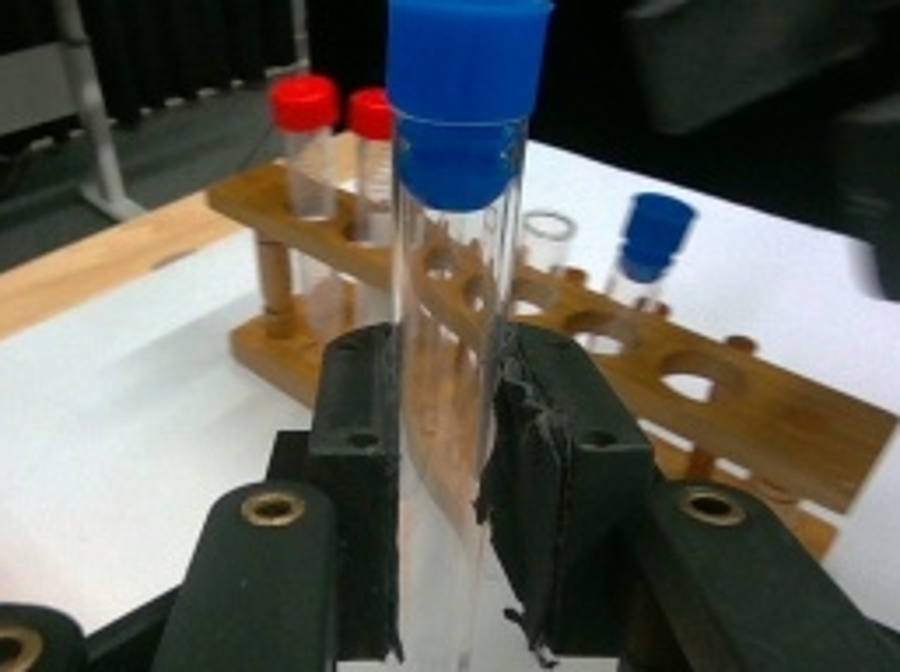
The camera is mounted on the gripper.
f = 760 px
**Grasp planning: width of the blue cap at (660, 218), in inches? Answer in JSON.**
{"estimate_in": 0.6}

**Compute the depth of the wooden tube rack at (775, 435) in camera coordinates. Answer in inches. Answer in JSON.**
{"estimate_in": 7.3}

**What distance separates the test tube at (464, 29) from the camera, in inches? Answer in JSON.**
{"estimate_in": 2.3}

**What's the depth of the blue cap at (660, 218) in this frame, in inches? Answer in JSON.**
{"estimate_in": 7.5}

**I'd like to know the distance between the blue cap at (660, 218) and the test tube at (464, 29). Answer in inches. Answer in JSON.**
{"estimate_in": 5.8}

